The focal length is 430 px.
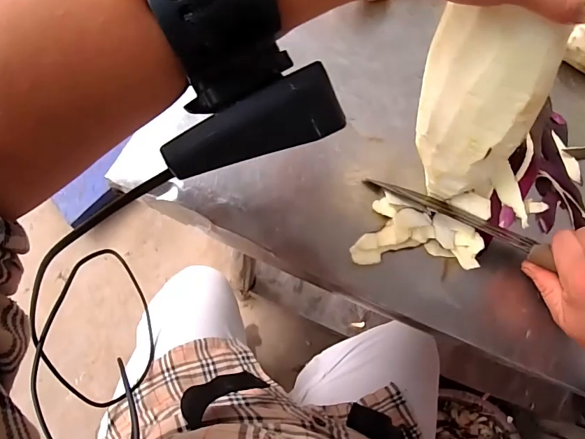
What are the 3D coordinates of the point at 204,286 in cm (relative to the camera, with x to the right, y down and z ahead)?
(-12.9, 9.4, 60.8)

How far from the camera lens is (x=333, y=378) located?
0.576 m

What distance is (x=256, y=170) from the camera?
287mm

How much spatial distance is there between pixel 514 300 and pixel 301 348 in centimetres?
77.5

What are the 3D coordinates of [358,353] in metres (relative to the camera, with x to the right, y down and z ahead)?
(0.094, 0.195, 0.600)

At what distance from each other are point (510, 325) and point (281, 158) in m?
0.208

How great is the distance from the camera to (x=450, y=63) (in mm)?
211

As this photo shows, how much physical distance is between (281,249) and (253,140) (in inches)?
5.02

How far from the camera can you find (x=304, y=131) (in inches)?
6.43

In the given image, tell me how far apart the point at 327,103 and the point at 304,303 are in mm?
722

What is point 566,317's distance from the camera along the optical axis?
0.835ft

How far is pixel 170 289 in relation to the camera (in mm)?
610

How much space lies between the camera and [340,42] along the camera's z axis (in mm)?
340

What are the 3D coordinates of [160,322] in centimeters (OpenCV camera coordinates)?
(-18.5, 13.7, 56.0)

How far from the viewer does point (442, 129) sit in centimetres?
23.9

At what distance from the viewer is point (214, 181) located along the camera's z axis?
0.922ft
